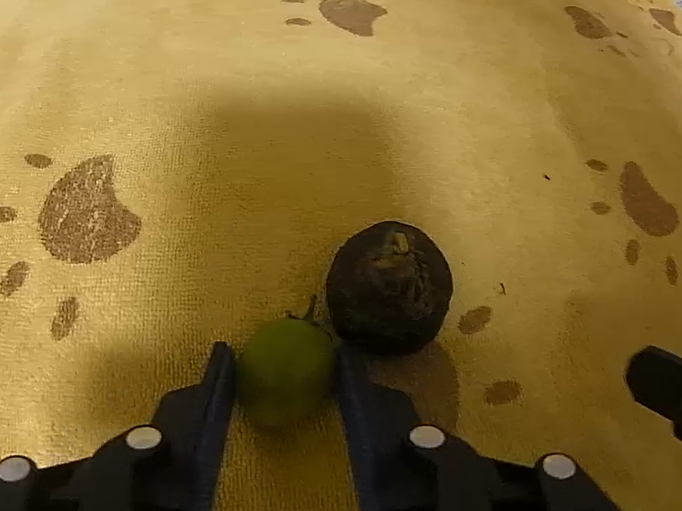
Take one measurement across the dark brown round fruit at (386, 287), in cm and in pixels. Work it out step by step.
Physical size ≈ 3.8 cm
Edge pixels: (331, 264), (446, 313)
Apparent size = √((446 - 331)² + (313 - 264)²) = 125 px
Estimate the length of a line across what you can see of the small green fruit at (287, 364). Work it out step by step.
Physical size ≈ 3.1 cm
Edge pixels: (287, 316), (287, 428)
Apparent size = 428 - 316 = 112 px
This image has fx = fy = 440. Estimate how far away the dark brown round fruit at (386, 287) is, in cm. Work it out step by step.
Distance = focal length · physical size / apparent size = 440 · 3.8 / 125 = 13.4 cm
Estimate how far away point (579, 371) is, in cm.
12.7
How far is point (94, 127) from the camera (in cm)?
16.3
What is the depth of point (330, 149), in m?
0.166
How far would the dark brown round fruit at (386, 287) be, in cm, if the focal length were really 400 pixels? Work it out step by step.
Distance = focal length · physical size / apparent size = 400 · 3.8 / 125 = 12.2 cm
